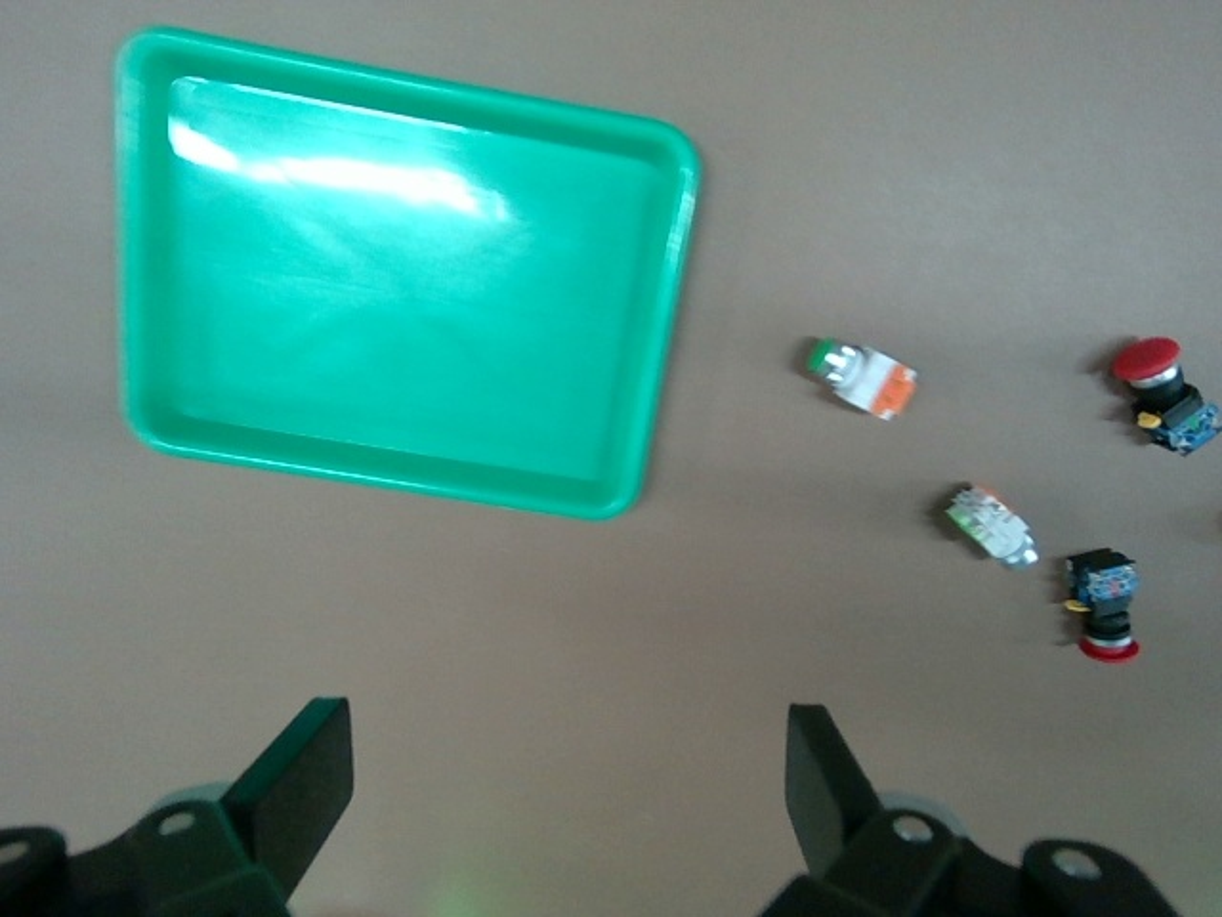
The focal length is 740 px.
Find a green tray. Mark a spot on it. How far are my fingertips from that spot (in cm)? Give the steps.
Where the fingertips would meet: pixel (570, 746), depth ≈ 16.4 cm
Green tray: pixel (382, 469), depth ≈ 49.6 cm
Ahead = object depth - fingertip depth = 49.6 - 16.4 = 33.2 cm
Right of the fingertips ≈ -14.7 cm
Down from the fingertips ≈ -6.1 cm
Distance = sqrt(ahead^2 + right^2 + down^2) = sqrt(33.2^2 + (-14.7)^2 + (-6.1)^2) = 36.8 cm
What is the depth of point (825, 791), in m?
0.120
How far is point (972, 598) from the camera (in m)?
0.560
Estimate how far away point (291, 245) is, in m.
0.467
